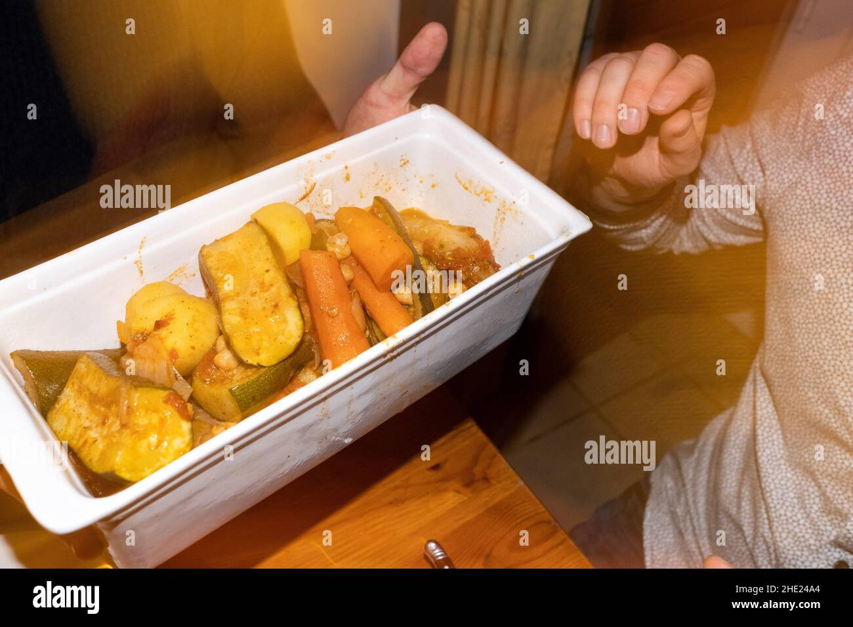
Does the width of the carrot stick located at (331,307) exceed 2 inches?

no

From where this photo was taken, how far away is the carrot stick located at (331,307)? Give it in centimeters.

Approximately 47.1 centimeters.

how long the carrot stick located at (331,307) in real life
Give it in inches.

2.8 inches, roughly.

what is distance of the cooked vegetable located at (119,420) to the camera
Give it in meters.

Roughly 0.399 meters.

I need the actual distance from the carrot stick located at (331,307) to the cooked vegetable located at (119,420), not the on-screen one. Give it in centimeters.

It's about 13.9 centimeters.

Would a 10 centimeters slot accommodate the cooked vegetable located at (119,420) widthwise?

yes

